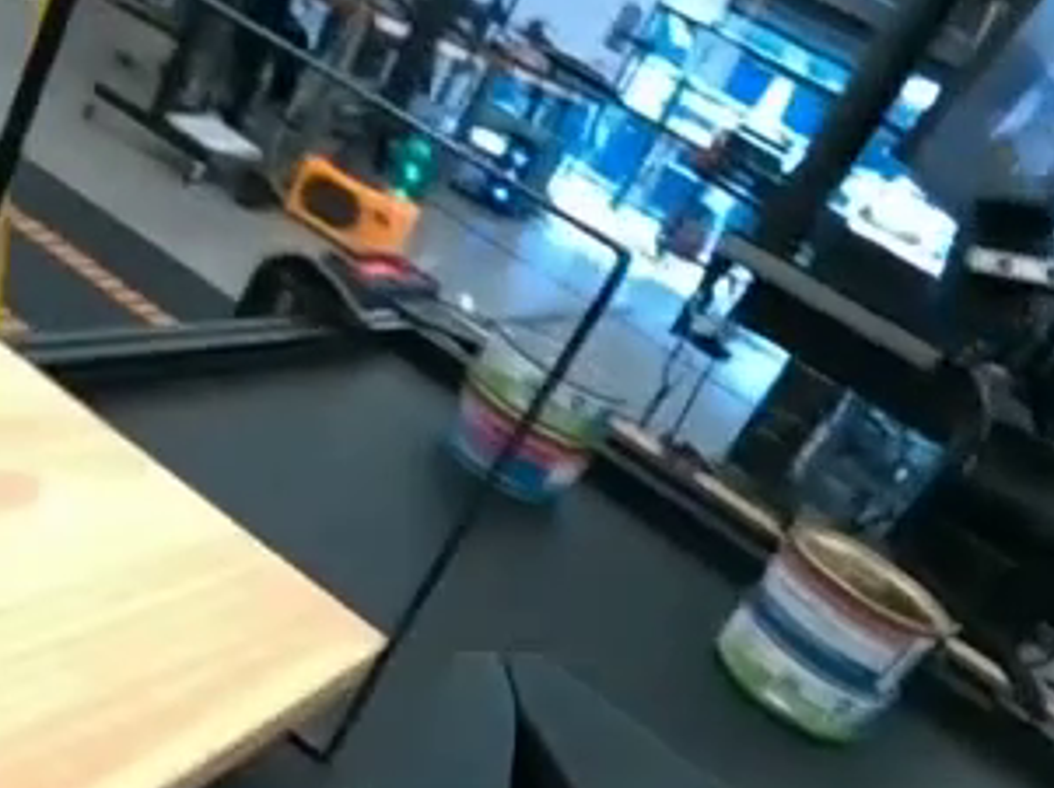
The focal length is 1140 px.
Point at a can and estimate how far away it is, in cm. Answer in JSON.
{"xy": [838, 621], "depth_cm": 53.1}
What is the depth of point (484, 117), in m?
4.405
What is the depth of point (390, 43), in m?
4.290
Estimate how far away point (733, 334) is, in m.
1.108
